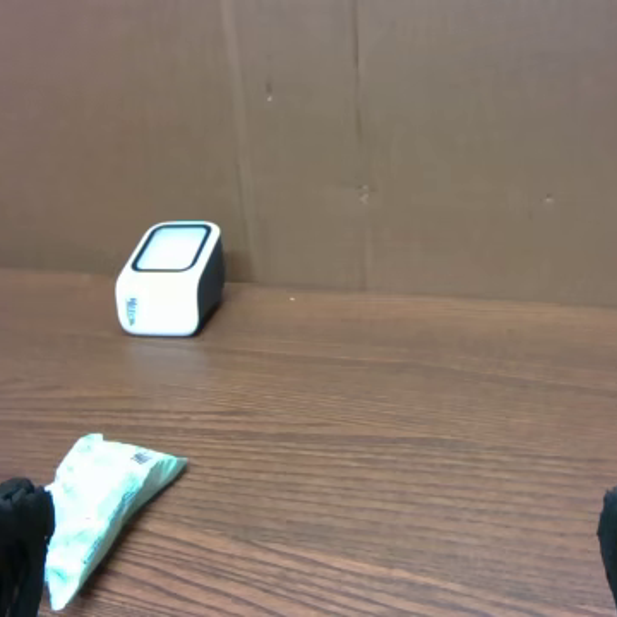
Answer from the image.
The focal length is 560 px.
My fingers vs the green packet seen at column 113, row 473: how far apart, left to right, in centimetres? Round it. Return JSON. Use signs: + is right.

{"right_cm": -14}

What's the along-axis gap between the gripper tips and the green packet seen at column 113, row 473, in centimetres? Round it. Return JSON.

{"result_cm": 20}

